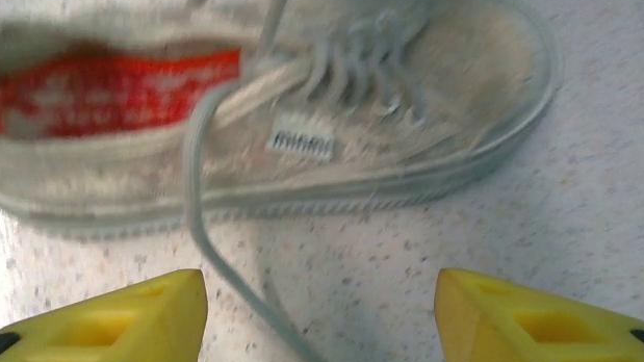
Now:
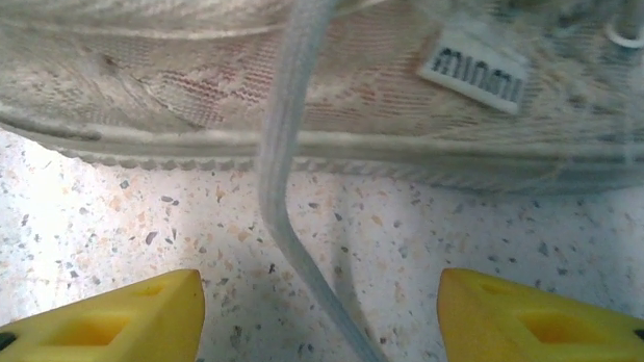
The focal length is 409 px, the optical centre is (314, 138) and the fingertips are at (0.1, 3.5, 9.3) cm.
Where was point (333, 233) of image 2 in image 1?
[257, 262]
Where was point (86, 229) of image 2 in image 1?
[82, 290]
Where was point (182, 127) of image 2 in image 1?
[143, 200]
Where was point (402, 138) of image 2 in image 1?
[270, 186]
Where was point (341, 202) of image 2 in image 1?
[260, 239]
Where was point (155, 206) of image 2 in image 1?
[130, 264]
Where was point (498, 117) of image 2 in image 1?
[322, 163]
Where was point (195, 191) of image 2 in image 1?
[156, 249]
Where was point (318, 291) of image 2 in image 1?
[254, 303]
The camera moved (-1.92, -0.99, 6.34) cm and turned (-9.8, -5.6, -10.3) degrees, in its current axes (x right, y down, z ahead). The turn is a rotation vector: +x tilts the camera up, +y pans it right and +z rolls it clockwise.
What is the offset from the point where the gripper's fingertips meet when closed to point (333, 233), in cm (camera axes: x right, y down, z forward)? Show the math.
Same point in image 1: (257, 262)
Lens distortion: small
With the camera's turn undone = (257, 262) rotated by (9.8, 5.6, 10.3) degrees = (284, 180)
Parallax in y = 180 - 233 = -53 px
Pixels from centre = 180 - 138 = 42 px
Depth = (focal length · move down - pixels from centre · move ahead) / parallax = (409 · (-0.99) - 42 · 6.34) / (-53) = (-404.91 - 266.28) / (-53) = -671.19 / (-53) = 12.7 cm
Right of the camera = (x - centre x) · depth / focal length = (333 - 314) · 12.7 / 409 = 0.6 cm
Down from the camera = (y - centre y) · depth / focal length = (233 - 138) · 12.7 / 409 = 2.9 cm
From the fingertips = (right, down, depth) - fingertips = (0.6, 2.9, 12.7) - (0.1, 3.5, 9.3) = (0.5, -0.6, 3.4) cm
Between the fingers? no
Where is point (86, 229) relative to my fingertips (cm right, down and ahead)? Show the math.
Same point in image 1: (82, 290)
Lens distortion: small
With the camera's turn undone = (82, 290) rotated by (9.8, 5.6, 10.3) degrees = (124, 173)
Parallax in y = 173 - 229 = -56 px
Pixels from centre = 173 - 138 = 35 px
Depth = (focal length · move down - pixels from centre · move ahead) / parallax = (409 · (-0.99) - 35 · 6.34) / (-56) = (-404.91 - 221.9) / (-56) = -626.81 / (-56) = 11.2 cm
Right of the camera = (x - centre x) · depth / focal length = (86 - 314) · 11.2 / 409 = -6.2 cm
Down from the camera = (y - centre y) · depth / focal length = (229 - 138) · 11.2 / 409 = 2.5 cm
From the fingertips = (right, down, depth) - fingertips = (-6.2, 2.5, 11.2) - (0.1, 3.5, 9.3) = (-6.3, -1.0, 1.9) cm
Between the fingers? no
